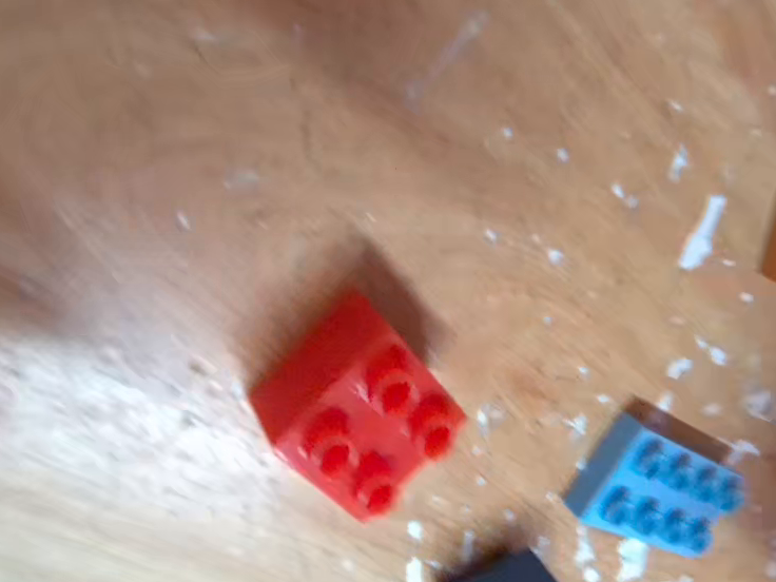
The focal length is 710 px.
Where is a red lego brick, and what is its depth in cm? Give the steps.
Location: (352, 405)
Opposite edges: (295, 350), (416, 470)
Size in the image = sqrt((416 - 295)^2 + (470 - 350)^2) = 170 px
True size ≈ 3.5 cm
Depth = focal length * true size / size in the image = 710 * 3.5 / 170 = 14.6 cm
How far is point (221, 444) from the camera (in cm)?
15.0
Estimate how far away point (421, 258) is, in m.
0.15
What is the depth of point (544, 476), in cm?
20.4
